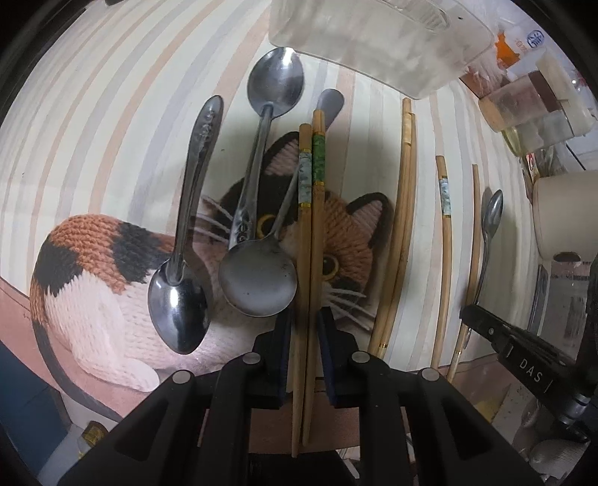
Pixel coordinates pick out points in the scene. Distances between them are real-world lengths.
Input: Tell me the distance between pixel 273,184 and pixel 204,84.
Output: ~86 mm
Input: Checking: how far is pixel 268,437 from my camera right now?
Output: ~120 mm
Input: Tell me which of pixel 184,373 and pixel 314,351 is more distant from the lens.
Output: Pixel 314,351
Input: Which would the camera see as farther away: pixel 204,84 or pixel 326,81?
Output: Pixel 326,81
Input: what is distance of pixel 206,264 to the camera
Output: ~122 mm
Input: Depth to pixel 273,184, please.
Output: ~130 mm
